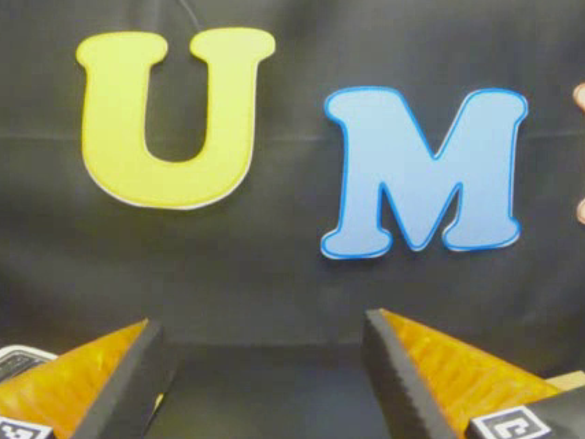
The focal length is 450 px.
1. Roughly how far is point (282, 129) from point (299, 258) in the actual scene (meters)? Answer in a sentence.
The direct distance between point (282, 129) and point (299, 258) works out to 0.241 meters.
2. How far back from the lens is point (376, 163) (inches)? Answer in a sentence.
From the viewpoint of this photo, point (376, 163) is 27.4 inches away.
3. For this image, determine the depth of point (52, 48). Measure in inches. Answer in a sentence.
The distance from the camera to point (52, 48) is 26.1 inches.
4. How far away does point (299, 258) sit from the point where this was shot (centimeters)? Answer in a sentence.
The range from the camera to point (299, 258) is 72.3 centimeters.
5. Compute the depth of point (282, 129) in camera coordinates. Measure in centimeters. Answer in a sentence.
The estimated depth of point (282, 129) from the camera is 68.9 centimeters.
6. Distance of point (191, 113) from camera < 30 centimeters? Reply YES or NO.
NO.
